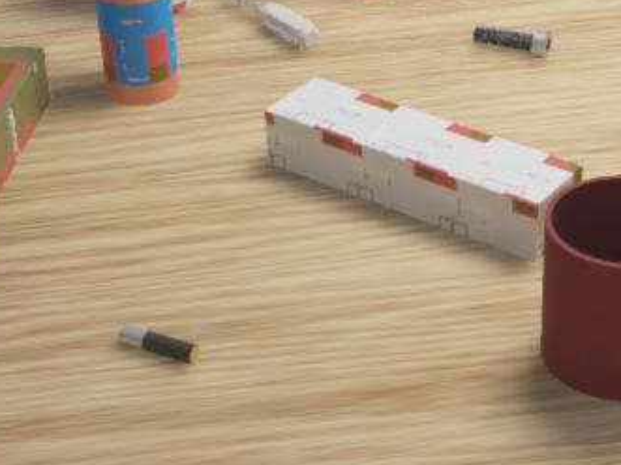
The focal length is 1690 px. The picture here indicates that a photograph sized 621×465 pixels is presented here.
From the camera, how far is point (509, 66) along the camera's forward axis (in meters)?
1.118

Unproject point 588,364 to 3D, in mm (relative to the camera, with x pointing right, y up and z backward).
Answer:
(136, -65, -823)

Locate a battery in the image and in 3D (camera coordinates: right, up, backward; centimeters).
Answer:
(158,344), at (-7.8, -5.7, -87.2)

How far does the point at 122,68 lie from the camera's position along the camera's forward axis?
3.559 feet

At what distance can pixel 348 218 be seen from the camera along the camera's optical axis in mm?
976

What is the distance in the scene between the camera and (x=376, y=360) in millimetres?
865

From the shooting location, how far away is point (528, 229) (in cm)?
92.0

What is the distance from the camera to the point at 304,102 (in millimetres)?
1015

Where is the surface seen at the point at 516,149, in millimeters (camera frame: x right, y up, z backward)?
(117, 47, -958)

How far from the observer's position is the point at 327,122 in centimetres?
99.3

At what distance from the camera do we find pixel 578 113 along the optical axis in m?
1.063
